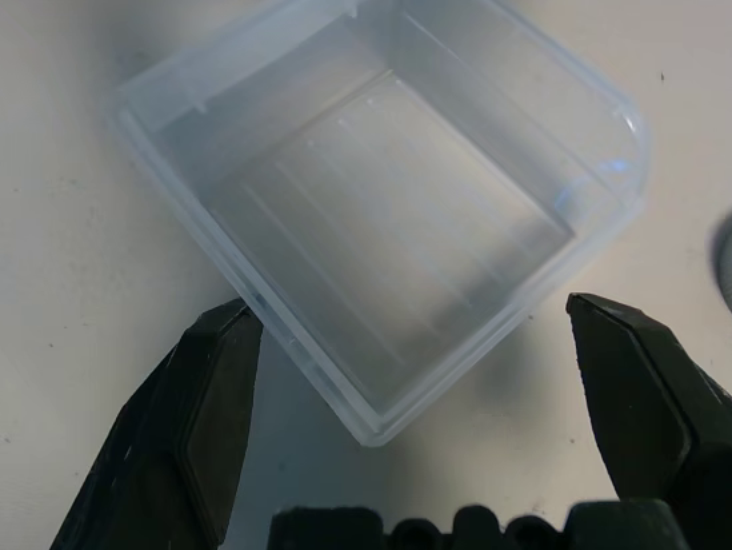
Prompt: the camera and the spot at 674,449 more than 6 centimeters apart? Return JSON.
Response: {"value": true}

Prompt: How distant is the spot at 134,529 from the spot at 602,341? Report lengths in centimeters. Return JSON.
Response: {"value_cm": 9}

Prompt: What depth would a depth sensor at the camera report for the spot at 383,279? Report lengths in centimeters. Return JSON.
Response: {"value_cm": 16}

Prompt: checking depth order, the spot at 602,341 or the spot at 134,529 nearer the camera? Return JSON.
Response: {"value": "spot at 134,529"}

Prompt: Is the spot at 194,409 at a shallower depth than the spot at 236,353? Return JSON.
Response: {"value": true}

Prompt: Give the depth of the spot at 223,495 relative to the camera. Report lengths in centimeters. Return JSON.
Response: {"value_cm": 10}

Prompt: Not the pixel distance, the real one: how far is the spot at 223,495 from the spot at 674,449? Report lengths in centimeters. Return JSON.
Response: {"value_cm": 8}

